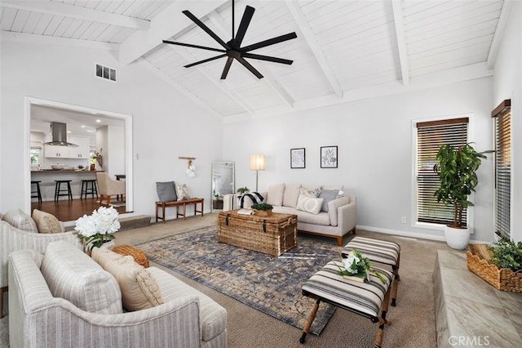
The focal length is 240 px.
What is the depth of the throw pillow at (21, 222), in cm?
221.1
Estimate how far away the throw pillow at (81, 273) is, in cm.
96.9
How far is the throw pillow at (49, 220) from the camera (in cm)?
233.9
